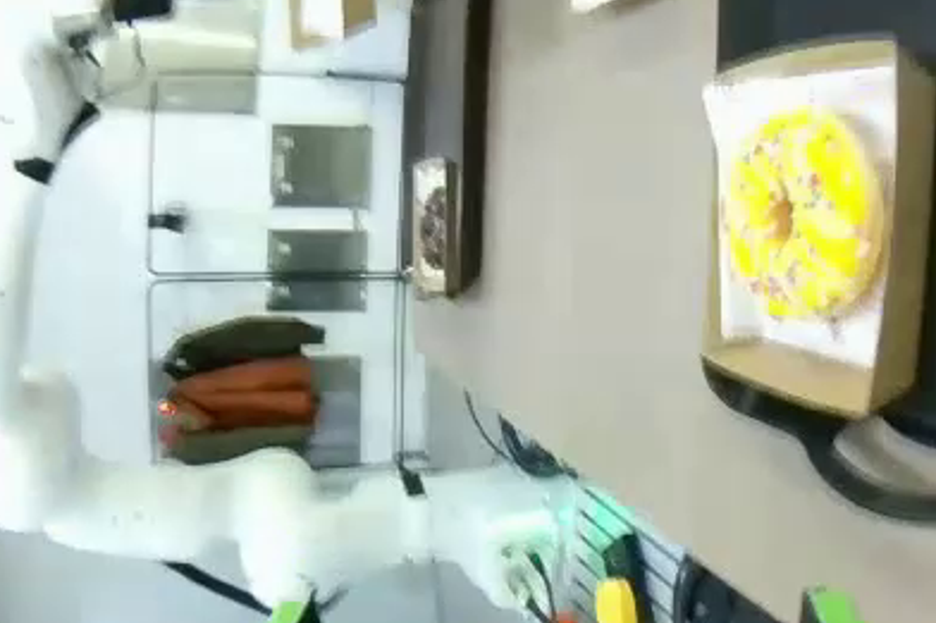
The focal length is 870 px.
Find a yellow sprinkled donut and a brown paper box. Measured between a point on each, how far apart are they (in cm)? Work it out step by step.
Yellow sprinkled donut: pixel (803, 208), depth ≈ 34.9 cm
Brown paper box: pixel (808, 378), depth ≈ 36.6 cm
Offset across the image ≈ 7.2 cm
Depth offset = 36.6 − 34.9 = 1.7 cm
Straight-line distance = √(offset across the image² + depth offset²) = √(7.2² + 1.7²) = 7.4 cm
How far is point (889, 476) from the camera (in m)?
0.346
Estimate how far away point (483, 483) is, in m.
1.083
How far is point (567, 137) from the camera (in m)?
0.674
